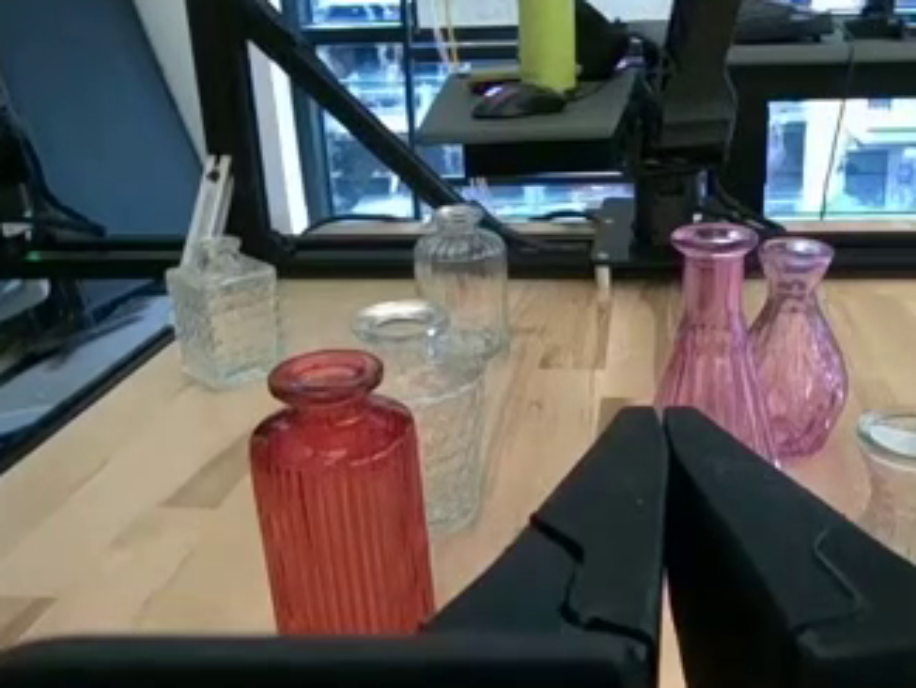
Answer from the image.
<question>How far must the end effector travel sideways and vertically to aim directly at the red vase at (331, 449) (inches)? Roughly is fine. Use signs: + is right and down.</question>
<answer>[-3, 3]</answer>
<question>How far across, left or right, is the ribbed pink vase at (801, 367) from the jaws (inches)? Roughly is fine. Positive means right.</question>
<answer>4</answer>
<question>Say the depth of the red vase at (331, 449). Report lengths in inches. Roughly is fine.</question>
<answer>11</answer>
